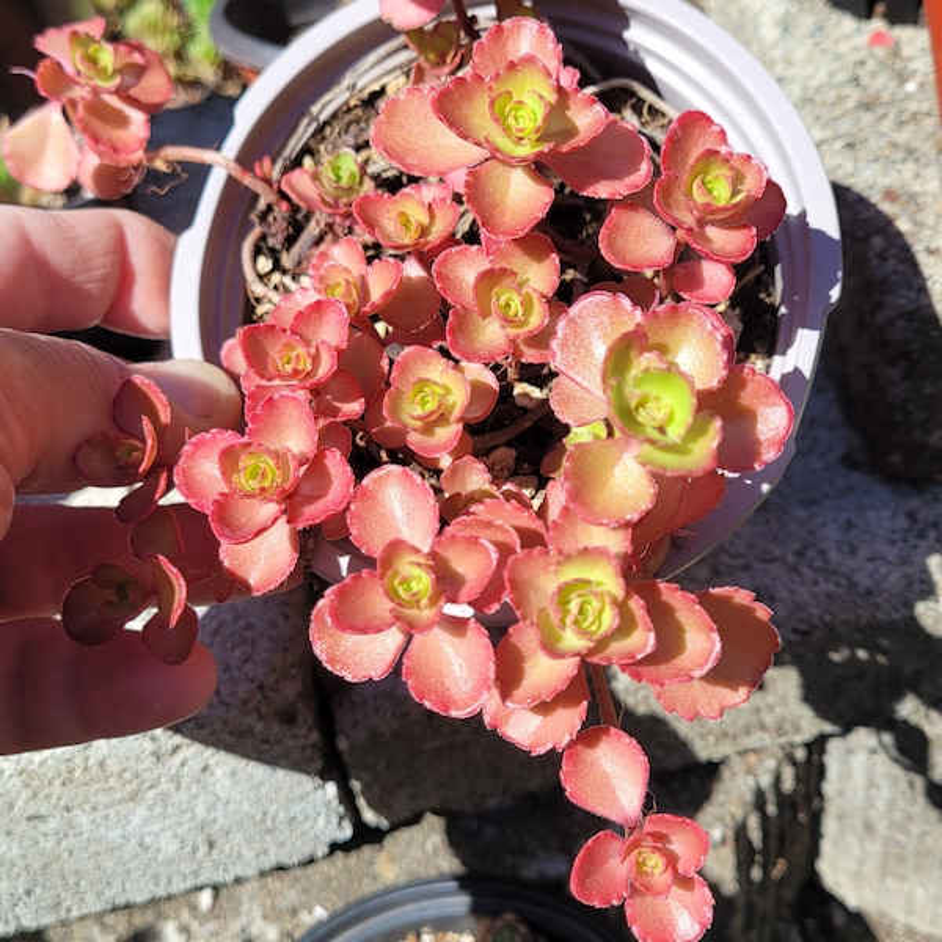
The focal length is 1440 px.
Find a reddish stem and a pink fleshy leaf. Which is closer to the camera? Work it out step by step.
Reddish stem: at (211, 159), depth ≈ 26.6 cm
Pink fleshy leaf: at (732, 660), depth ≈ 22.2 cm
Comparison: 22.2 < 26.6
Closer to the camera: pink fleshy leaf
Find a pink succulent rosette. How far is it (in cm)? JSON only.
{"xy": [512, 131], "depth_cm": 22.2}
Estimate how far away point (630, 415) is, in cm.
20.2
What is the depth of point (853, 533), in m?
0.326
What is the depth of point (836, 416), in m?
0.341
